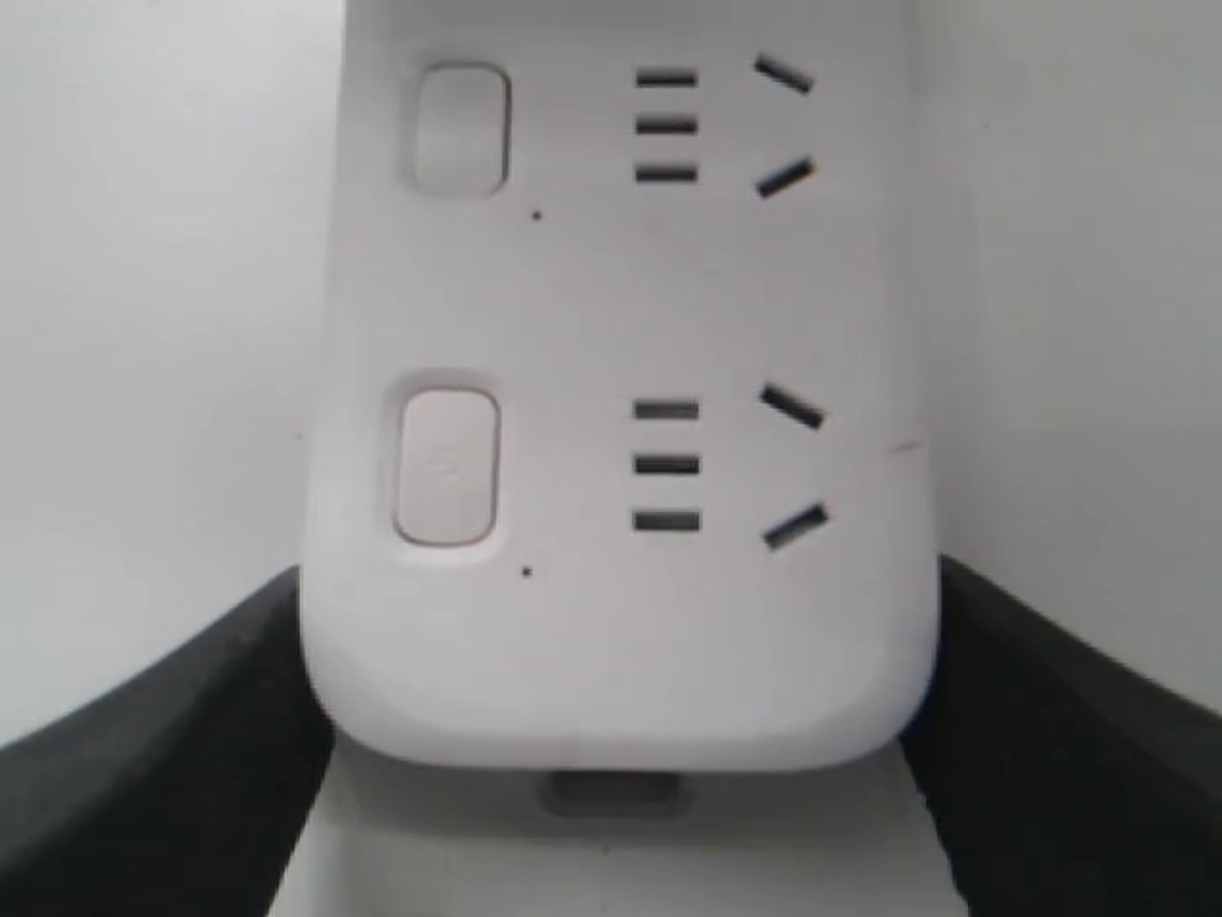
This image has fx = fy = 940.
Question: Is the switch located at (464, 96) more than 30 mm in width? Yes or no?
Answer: No.

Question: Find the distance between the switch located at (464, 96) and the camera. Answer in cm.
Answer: 11.8 cm.

